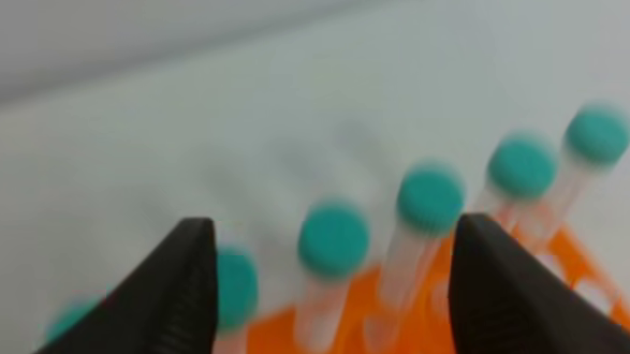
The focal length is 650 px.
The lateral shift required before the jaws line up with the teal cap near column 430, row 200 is 3 cm to the right.
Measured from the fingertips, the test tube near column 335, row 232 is 8 cm away.
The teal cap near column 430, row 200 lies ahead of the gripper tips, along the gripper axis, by 8 cm.
